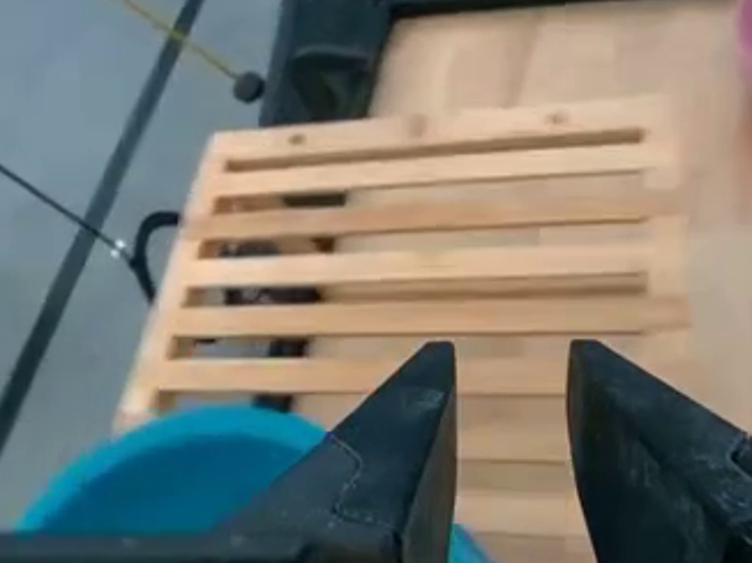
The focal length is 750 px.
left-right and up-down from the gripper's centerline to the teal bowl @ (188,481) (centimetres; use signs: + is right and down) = (-9.0, +8.3)
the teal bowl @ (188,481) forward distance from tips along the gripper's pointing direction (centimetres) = 8.3
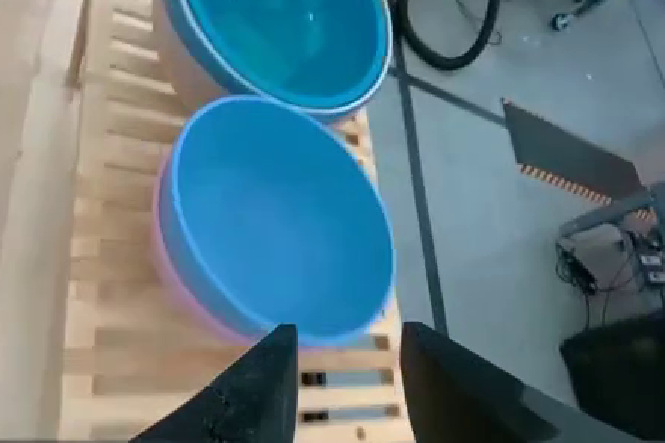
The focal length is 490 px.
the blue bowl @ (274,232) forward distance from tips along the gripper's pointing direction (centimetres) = 20.5
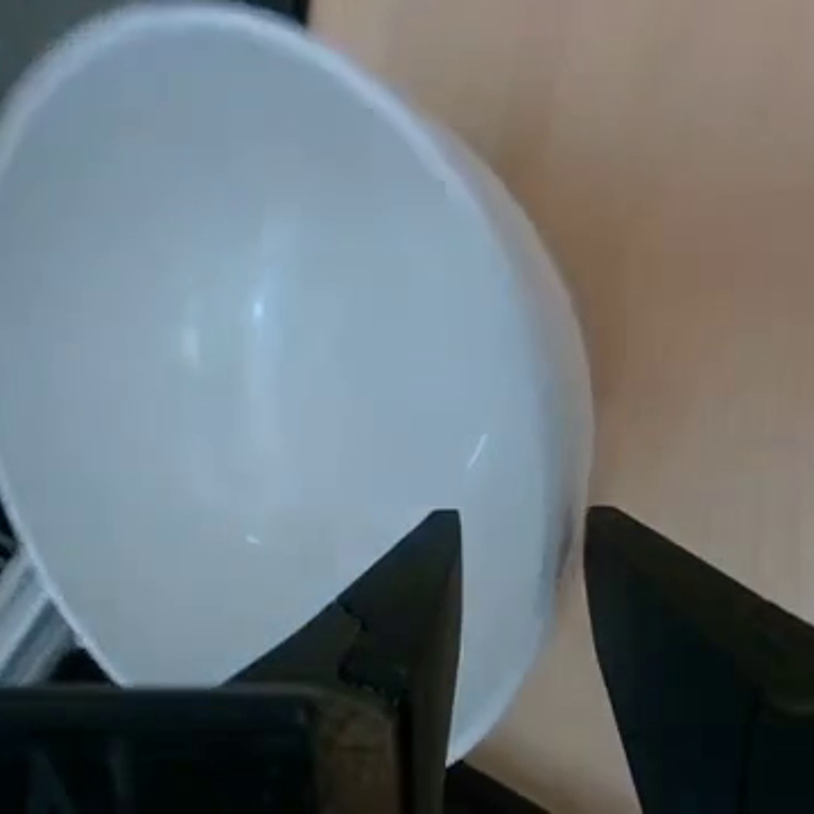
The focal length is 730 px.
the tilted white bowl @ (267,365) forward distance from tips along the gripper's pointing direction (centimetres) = 9.0
